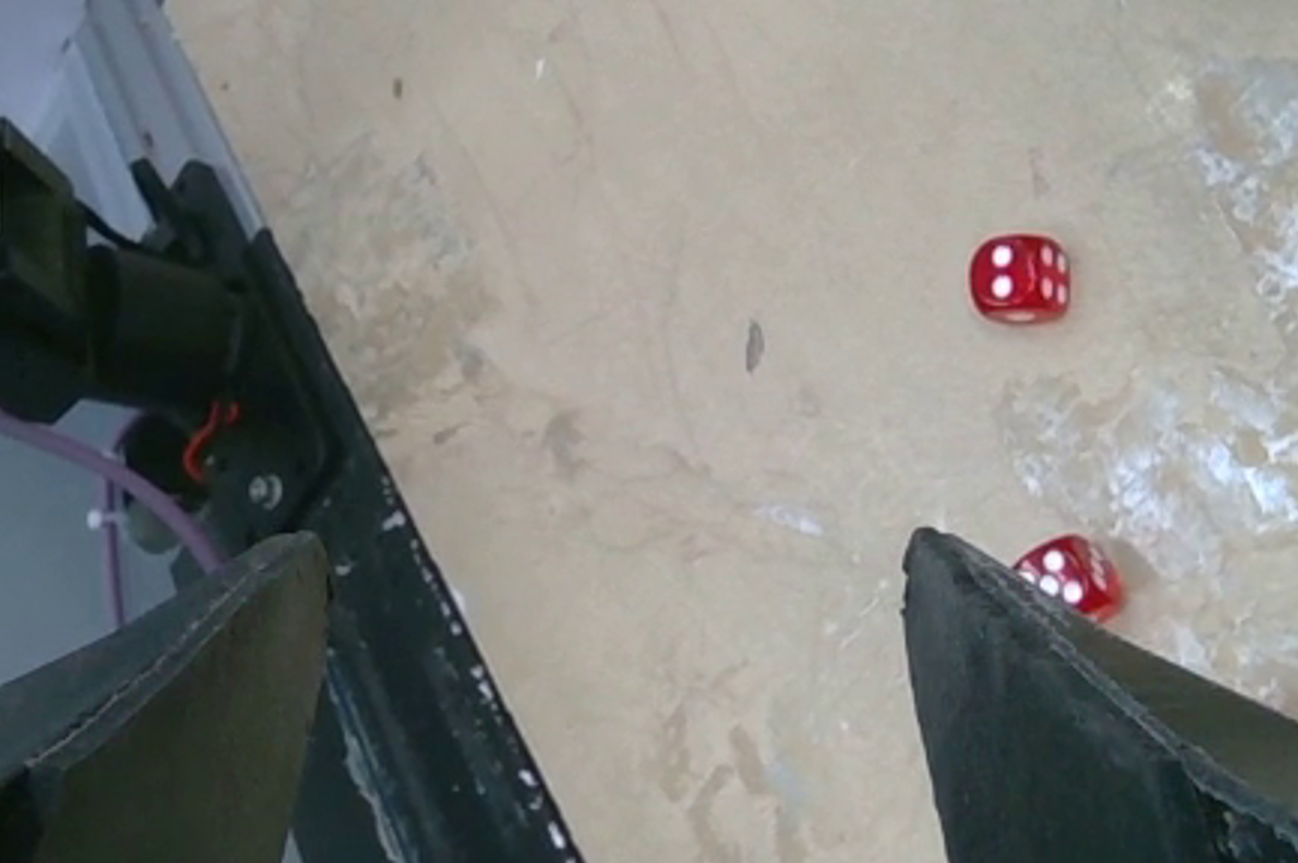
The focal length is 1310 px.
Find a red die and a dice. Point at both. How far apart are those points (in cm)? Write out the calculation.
Red die: at (1083, 570), depth ≈ 27.7 cm
Dice: at (1020, 265), depth ≈ 29.7 cm
Difference across the image ≈ 6.8 cm
Depth difference = 29.7 - 27.7 = 2.0 cm
Straight-line distance = sqrt(difference across the image^2 + depth difference^2) = sqrt(6.8^2 + 2.0^2) = 7.1 cm
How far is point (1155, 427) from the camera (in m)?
0.29
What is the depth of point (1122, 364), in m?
0.29
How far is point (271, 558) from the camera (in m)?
0.13
